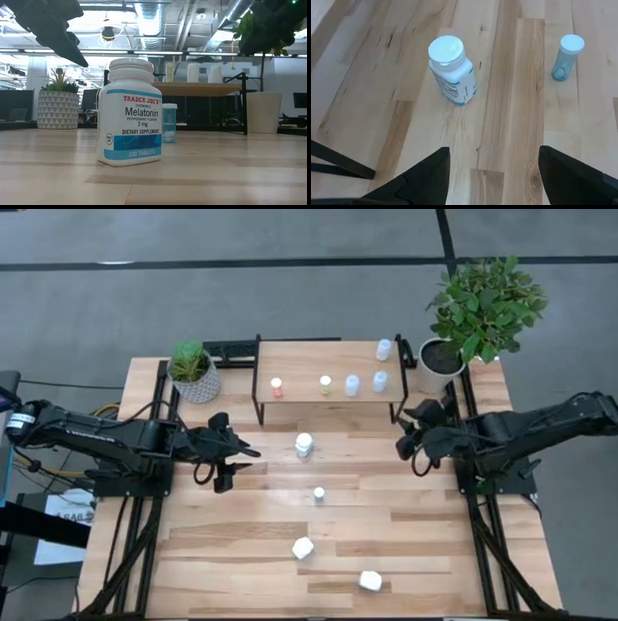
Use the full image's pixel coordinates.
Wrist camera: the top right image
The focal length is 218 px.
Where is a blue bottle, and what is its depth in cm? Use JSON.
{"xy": [566, 56], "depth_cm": 25.7}
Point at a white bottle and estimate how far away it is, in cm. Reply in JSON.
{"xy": [452, 68], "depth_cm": 23.5}
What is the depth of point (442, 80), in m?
0.25
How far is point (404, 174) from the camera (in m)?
0.08
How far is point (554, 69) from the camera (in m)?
0.29
